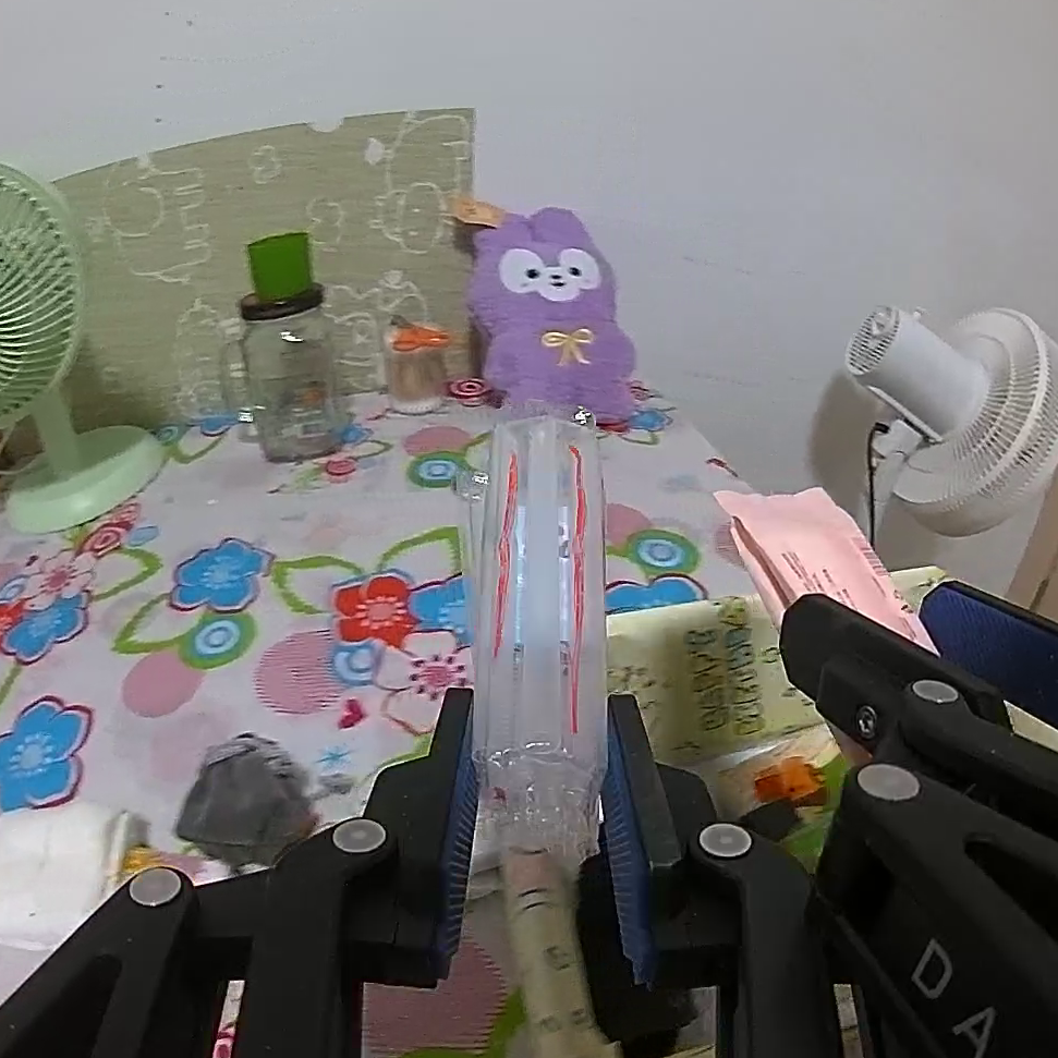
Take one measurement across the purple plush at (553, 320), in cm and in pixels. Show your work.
True size ≈ 12.0 cm
Edge pixels: (487, 336), (616, 305)
Size in pixels = sqrt((616 - 487)^2 + (336 - 305)^2) = 133 px
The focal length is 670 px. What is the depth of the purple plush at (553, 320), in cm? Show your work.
Depth = focal length * true size / size in pixels = 670 * 12.0 / 133 = 60.5 cm
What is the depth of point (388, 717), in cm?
32.2
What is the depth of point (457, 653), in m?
0.36
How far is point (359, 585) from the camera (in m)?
0.41
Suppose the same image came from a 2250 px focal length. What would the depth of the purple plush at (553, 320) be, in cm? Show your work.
Depth = focal length * true size / size in pixels = 2250 * 12.0 / 133 = 203.0 cm
